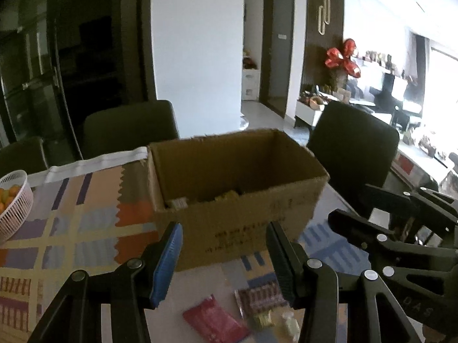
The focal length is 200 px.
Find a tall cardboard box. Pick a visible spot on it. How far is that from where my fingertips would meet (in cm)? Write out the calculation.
Where the fingertips would meet: at (223, 226), depth ≈ 13.1 cm
Tall cardboard box: at (203, 161), depth ≈ 34.6 cm
Ahead = object depth - fingertip depth = 34.6 - 13.1 = 21.5 cm
Right of the fingertips ≈ -3.5 cm
Down from the fingertips ≈ -5.8 cm
Total distance = √(ahead² + right² + down²) = √(21.5² + (-3.5)² + (-5.8)²) = 22.5 cm
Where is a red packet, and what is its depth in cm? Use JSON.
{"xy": [216, 325], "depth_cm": 20.9}
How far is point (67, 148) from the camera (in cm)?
129.5
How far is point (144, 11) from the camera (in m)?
0.849
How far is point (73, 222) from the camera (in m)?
0.351
